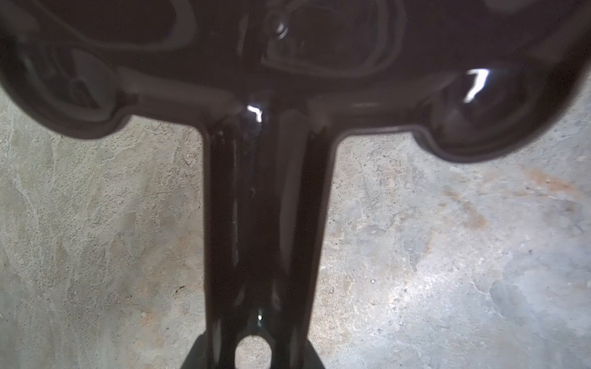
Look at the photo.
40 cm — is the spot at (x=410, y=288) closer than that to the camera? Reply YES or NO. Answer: YES
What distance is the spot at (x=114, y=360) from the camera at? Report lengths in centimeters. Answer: About 21.1 cm from the camera.
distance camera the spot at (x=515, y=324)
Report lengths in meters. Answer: 0.192 m from the camera.
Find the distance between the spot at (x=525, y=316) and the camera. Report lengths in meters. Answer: The depth is 0.192 m.
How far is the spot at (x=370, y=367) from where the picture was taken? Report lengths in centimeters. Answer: The depth is 19.7 cm.
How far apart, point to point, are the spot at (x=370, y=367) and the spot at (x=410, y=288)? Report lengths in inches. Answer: It comes to 2.2 in.
